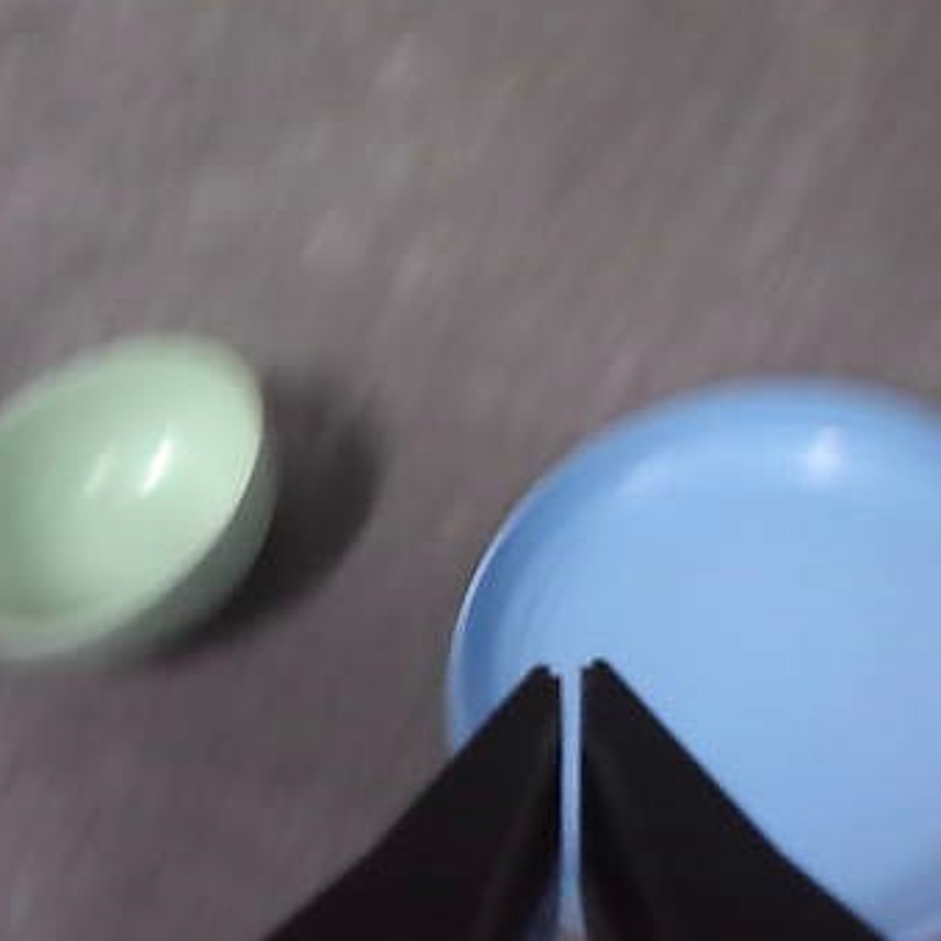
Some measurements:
Along the gripper's pointing direction, how far is the fingertip plane from the blue plate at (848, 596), in centimetres? Return JSON.
=> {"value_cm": 26.0}
Figure out whether the blue plate lies left or right of the hand. Return JSON.
=> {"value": "right"}
How far do I need to slide sideways to line up with the green bowl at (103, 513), in centimetres? Return JSON. Count right as positive.
=> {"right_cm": -19.1}
Checking: how far is the green bowl from my camera right now, in centimetres? Return JSON.
=> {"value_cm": 51.9}
